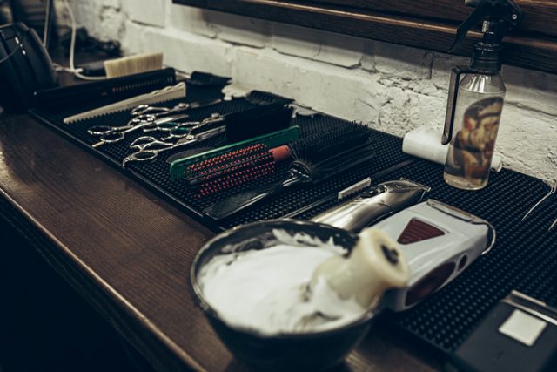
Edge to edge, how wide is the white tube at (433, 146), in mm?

34 millimeters.

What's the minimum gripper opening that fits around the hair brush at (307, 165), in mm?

45 millimeters.

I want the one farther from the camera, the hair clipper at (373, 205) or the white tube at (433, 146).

The white tube.

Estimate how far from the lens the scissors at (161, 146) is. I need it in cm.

84.6 centimeters.

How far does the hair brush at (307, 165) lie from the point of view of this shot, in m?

0.753 meters.

